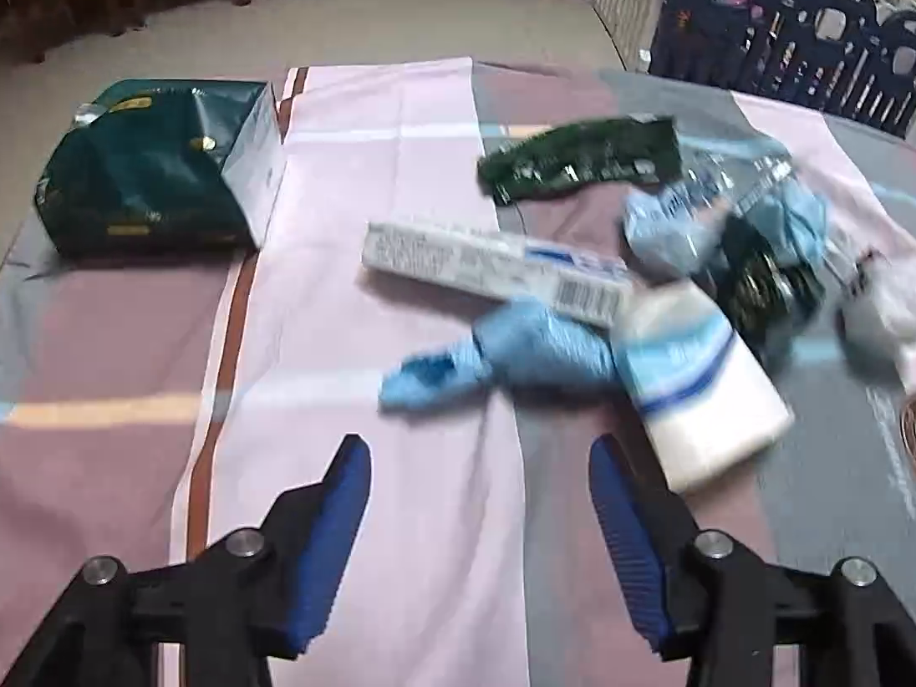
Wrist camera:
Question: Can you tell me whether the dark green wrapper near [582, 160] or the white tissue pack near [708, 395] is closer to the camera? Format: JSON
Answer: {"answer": "white tissue pack"}

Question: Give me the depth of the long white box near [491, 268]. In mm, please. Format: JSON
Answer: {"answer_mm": 248}

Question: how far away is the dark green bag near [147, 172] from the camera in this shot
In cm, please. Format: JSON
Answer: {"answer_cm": 23.7}

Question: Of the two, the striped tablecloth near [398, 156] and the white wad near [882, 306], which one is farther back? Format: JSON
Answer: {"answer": "striped tablecloth"}

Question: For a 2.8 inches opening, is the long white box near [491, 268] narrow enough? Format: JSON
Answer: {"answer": true}

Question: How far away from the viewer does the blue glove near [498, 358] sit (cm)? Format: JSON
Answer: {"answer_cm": 22.2}

